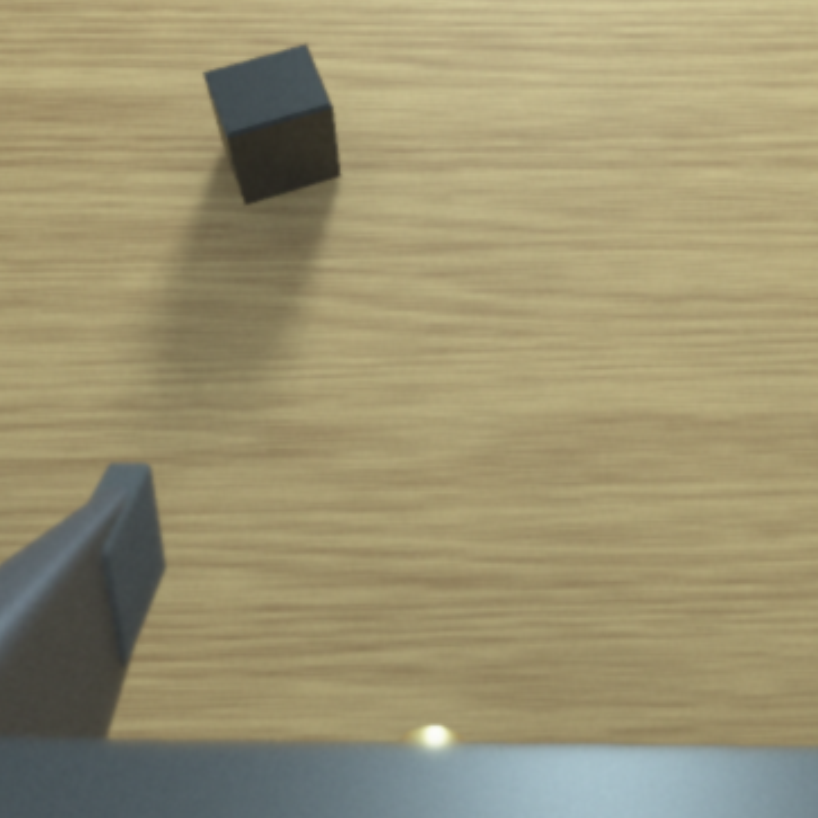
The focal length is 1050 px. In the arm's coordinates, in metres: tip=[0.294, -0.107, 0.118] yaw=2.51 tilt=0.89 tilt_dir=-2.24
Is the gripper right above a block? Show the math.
Block: pixel (276, 122)
Going straight down, the gripper lands at: (487, 694)
Gap right in the image ≈ -0.065 m
Gap up in the image ≈ 0.164 m
Image right, in the arm's axes = (cos(yaw), sin(yaw)) = (cos(2.51), sin(2.51)) = (-0.807, 0.590)
Image up, in the arm's axes = (-sin(yaw), cos(yaw)) = (-0.590, -0.807)
Move = gap right · image right + gap up · image up = -0.065 · (-0.807, 0.590) + 0.164 · (-0.590, -0.807) = (-0.044, -0.171) m
Goal = tip + move = (0.294, -0.107) + (-0.044, -0.171) = (0.250, -0.278) m
Length of the move = √((-0.044)² + (-0.171)²) = 0.177 m
Lined up (within 0.02 m)? 0.177 ≥ 0.02, so no
